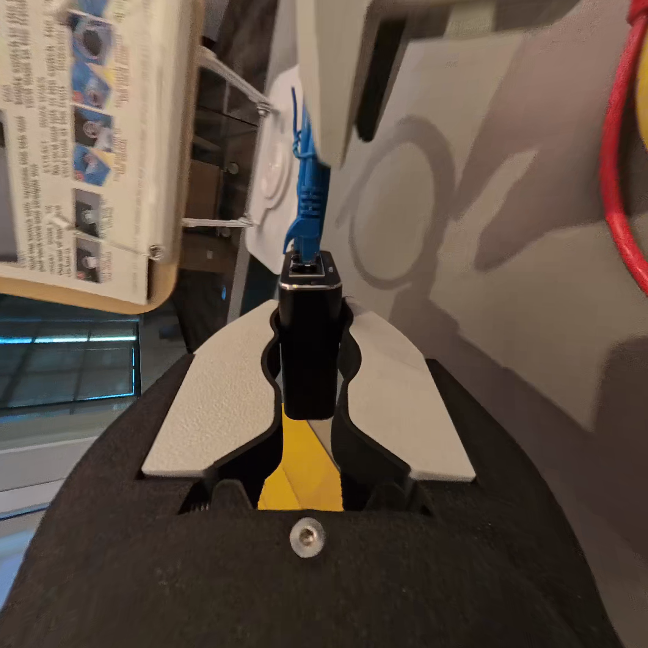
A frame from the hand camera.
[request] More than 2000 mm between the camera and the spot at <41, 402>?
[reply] yes
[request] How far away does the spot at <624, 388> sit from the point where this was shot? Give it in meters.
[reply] 0.121
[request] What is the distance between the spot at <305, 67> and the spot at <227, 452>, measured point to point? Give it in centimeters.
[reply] 8.6
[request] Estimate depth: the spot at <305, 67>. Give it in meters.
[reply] 0.067
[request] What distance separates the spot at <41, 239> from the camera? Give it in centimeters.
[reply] 26.4
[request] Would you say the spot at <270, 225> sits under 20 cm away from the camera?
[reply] no
